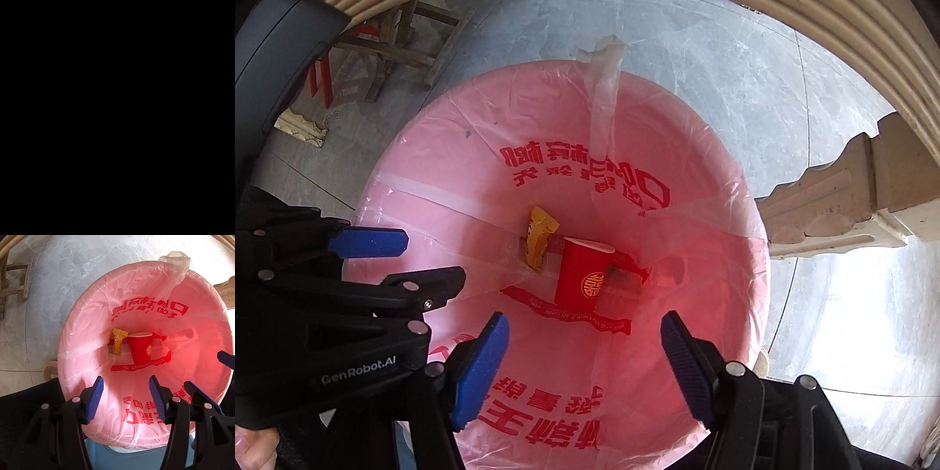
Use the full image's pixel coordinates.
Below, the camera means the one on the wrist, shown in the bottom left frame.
Need to know how much deeper the spot at (77, 286) is than the spot at (146, 290). (in cm)

21 cm.

Check: the pink-lined bin located at (84, 322) nearer than 8.4 cm to camera? True or false?

False.

camera to the spot at (186, 267) distance pls
(in cm)

8 cm.

